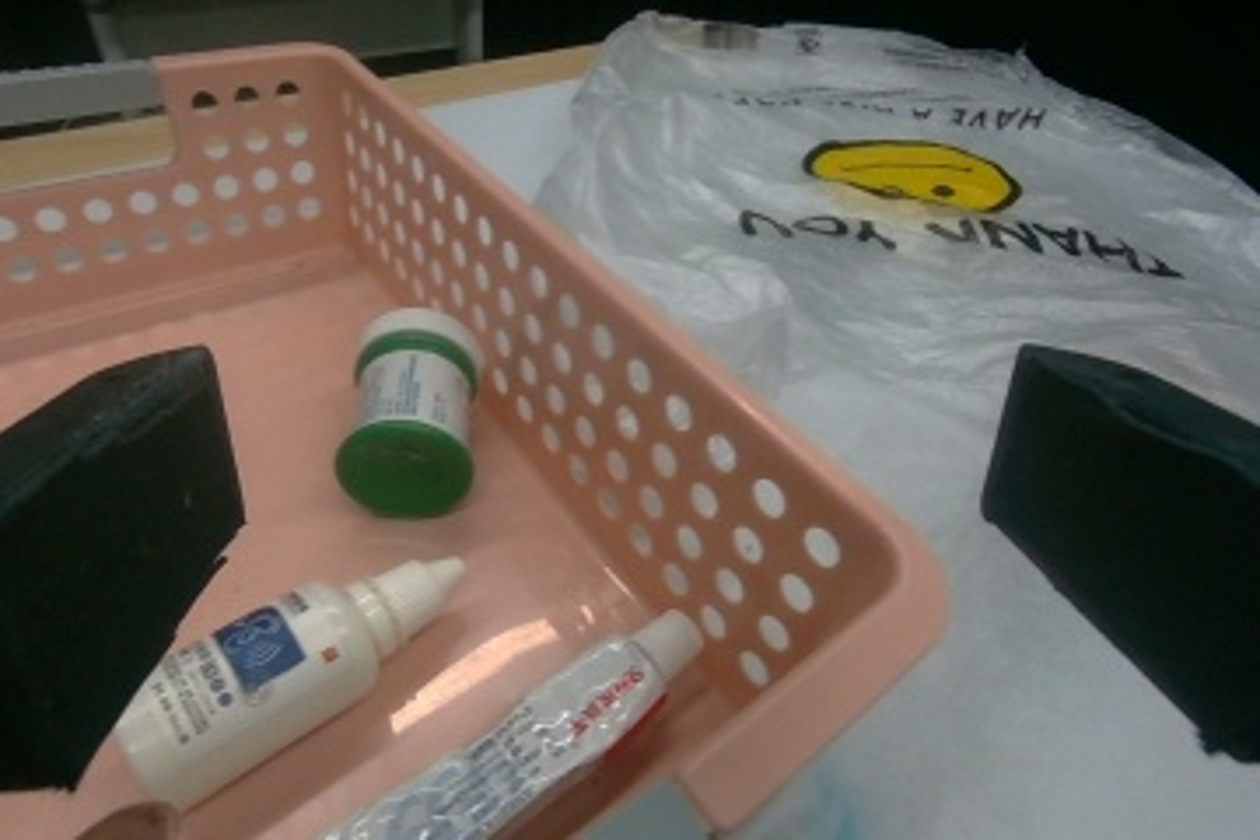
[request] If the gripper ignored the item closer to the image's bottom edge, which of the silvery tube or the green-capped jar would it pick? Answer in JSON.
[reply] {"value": "the green-capped jar"}
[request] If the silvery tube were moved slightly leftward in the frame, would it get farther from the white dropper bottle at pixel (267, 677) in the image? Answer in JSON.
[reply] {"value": "no"}
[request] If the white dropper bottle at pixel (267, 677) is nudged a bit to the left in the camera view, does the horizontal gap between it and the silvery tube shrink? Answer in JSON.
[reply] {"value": "no"}
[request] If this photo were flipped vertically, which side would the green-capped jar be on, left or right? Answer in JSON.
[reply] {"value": "left"}
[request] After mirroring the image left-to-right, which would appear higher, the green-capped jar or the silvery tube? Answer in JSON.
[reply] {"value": "the green-capped jar"}
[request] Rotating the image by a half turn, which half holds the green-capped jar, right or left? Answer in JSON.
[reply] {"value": "right"}
